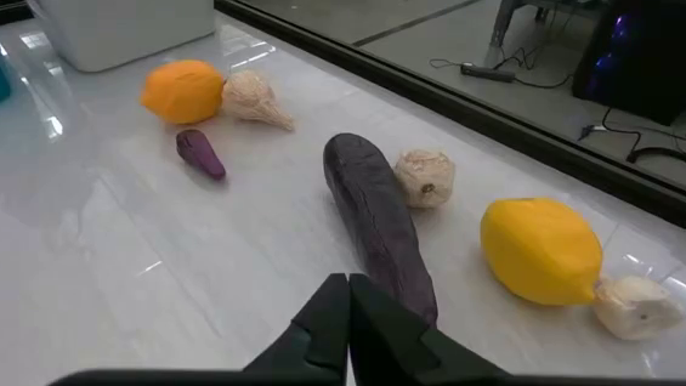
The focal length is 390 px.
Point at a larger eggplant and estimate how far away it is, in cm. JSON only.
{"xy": [379, 223], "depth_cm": 22.3}
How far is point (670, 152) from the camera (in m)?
1.717
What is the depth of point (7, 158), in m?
0.327
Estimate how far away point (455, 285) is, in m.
0.230
